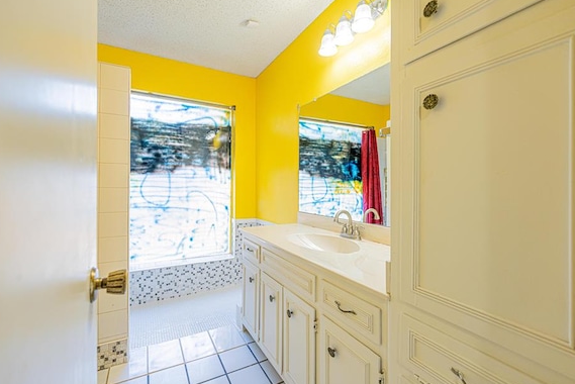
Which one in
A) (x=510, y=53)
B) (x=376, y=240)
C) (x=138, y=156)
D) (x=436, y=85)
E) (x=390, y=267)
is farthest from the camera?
(x=138, y=156)

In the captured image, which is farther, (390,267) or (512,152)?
(390,267)

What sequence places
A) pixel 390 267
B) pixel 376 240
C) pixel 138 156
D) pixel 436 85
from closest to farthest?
pixel 436 85
pixel 390 267
pixel 376 240
pixel 138 156

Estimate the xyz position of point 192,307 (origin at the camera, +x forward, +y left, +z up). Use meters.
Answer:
(2.45, 0.92, -1.11)

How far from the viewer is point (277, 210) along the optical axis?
8.58ft

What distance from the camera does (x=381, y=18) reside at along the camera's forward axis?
147 cm

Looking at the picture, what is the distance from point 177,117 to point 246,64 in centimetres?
95

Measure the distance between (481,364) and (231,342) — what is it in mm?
1727

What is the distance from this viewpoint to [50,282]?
1.11ft

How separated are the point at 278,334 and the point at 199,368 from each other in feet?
2.05

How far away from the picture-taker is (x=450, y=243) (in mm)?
686

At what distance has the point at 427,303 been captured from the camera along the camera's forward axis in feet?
2.40

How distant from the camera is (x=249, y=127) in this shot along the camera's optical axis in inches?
121

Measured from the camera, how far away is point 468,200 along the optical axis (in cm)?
65

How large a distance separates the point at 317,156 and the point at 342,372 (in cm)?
145

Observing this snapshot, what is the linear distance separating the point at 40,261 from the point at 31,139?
0.15 m

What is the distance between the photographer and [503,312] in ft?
1.92

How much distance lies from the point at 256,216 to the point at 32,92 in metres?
2.88

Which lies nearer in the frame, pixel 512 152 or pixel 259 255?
pixel 512 152

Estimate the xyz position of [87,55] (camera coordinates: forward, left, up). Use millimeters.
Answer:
(543, 450, 308)

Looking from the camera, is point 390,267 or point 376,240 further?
point 376,240

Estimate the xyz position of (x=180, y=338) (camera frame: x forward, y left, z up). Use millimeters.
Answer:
(1960, 828, -1120)

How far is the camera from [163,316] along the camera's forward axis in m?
2.26
